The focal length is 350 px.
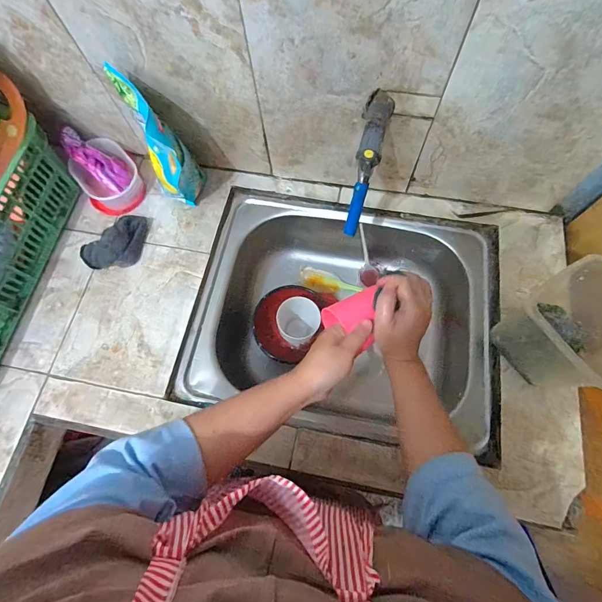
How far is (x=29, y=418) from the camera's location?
54.1 centimetres

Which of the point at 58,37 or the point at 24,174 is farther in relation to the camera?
the point at 24,174

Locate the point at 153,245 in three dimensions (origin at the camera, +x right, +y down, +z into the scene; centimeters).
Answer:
(-26.5, -10.1, 62.8)

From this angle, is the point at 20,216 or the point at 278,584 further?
the point at 20,216

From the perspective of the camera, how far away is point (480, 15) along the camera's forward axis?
34.0 cm

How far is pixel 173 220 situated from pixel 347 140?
34.4 cm

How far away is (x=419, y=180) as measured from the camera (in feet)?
1.94

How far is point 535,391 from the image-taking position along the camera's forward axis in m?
0.51

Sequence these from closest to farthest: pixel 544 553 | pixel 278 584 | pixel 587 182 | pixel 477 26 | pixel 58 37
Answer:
pixel 278 584, pixel 477 26, pixel 58 37, pixel 587 182, pixel 544 553

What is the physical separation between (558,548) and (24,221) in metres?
1.31

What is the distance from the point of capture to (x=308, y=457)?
1.664 ft

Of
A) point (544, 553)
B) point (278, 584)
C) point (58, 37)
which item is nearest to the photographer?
point (278, 584)

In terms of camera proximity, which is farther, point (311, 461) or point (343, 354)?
point (311, 461)

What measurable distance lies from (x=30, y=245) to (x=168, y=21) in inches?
16.66

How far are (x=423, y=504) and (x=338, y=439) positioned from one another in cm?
17.0

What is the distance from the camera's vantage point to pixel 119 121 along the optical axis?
2.005 ft

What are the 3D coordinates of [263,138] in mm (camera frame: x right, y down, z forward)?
(-62, -269, 567)

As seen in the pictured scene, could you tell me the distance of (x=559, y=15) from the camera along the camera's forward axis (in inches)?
12.78

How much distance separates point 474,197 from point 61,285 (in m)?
0.74

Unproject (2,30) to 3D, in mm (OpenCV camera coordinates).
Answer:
(-408, -370, 466)

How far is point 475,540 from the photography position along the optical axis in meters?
0.32

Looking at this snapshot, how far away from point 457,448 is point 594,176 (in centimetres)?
48.2

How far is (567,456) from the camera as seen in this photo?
487 mm
